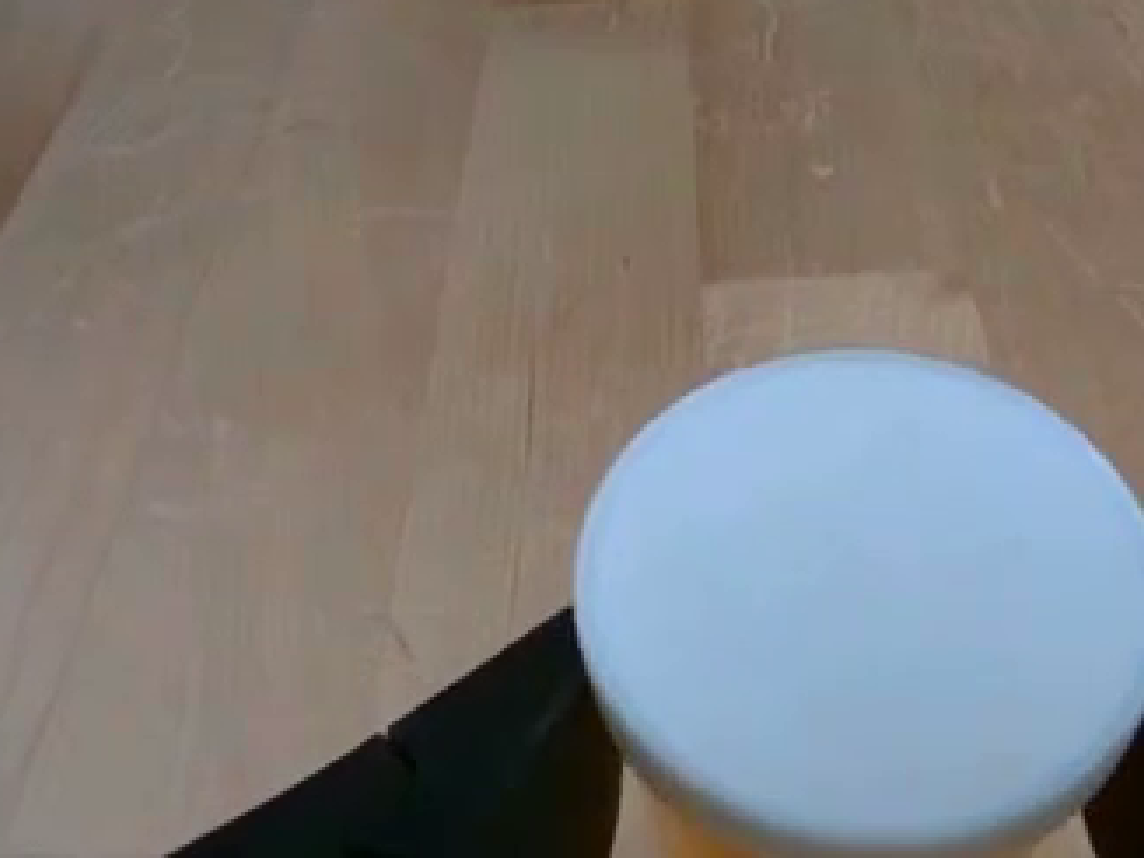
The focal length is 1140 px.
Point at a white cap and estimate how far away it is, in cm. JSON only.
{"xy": [872, 607], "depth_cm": 8.4}
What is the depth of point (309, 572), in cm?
16.8
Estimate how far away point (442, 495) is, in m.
0.175
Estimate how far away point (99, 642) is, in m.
0.162
